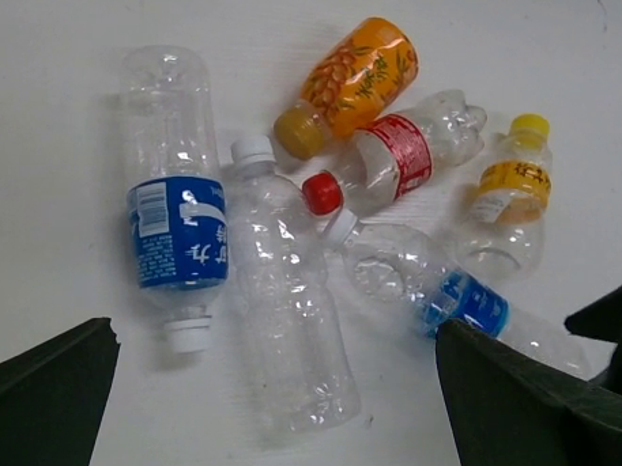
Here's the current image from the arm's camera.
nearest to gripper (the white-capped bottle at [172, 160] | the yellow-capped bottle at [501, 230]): the white-capped bottle
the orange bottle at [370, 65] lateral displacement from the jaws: 6 centimeters right
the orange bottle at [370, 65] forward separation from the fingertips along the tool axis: 29 centimeters
